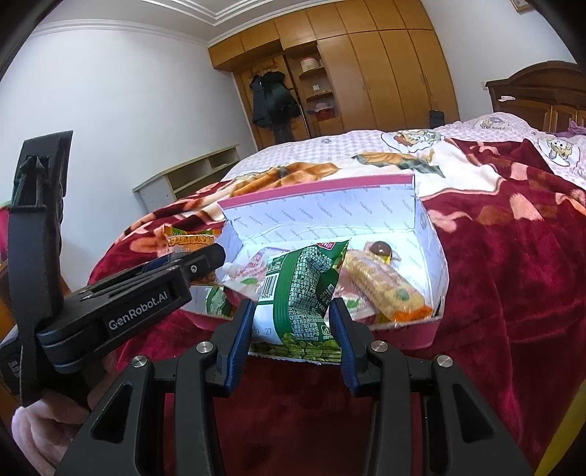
From the viewpoint of this photo, the spot at 268,134 is 3.27 metres away.
From the lens, the spot at 272,100 is about 2.72 metres away.
The long biscuit pack at 385,286 is at a depth of 0.17 metres.
The segment joining the long biscuit pack at 385,286 and the green pea-snack bag at 304,289 has a length of 0.10 metres.
The depth of the green pea-snack bag at 304,289 is 0.10 metres.
